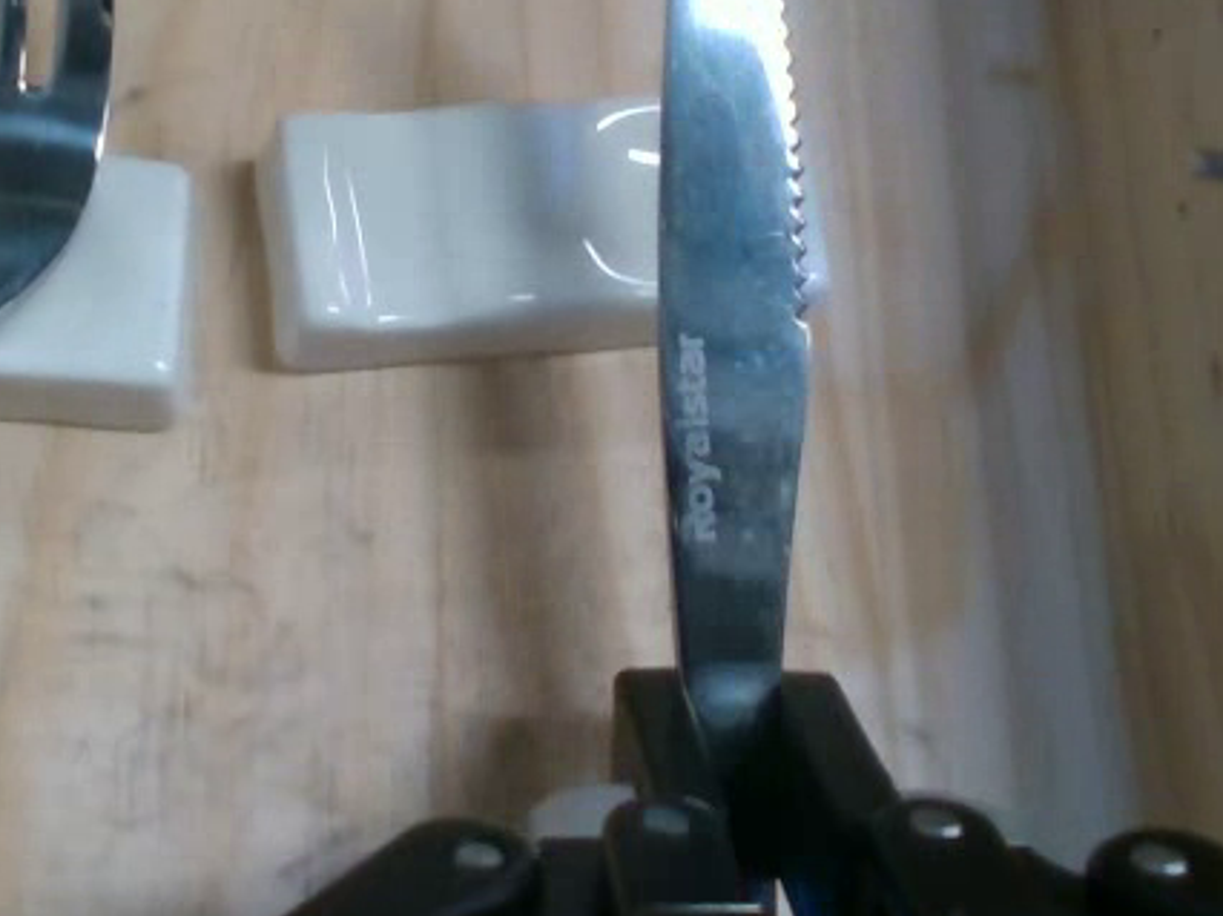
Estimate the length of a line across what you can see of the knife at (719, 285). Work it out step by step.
True span ≈ 1.5 cm
Edges: (661, 285), (808, 285)
Span in pixels = 808 − 661 = 147 px
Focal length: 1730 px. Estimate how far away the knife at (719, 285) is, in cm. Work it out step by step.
Depth = focal length × true span / span in pixels = 1730 × 1.5 / 147 = 17.7 cm
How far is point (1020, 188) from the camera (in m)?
0.262
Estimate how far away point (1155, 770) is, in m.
0.238
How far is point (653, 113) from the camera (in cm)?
23.9
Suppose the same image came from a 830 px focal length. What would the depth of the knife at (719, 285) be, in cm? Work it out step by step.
Depth = focal length × true span / span in pixels = 830 × 1.5 / 147 = 8.5 cm
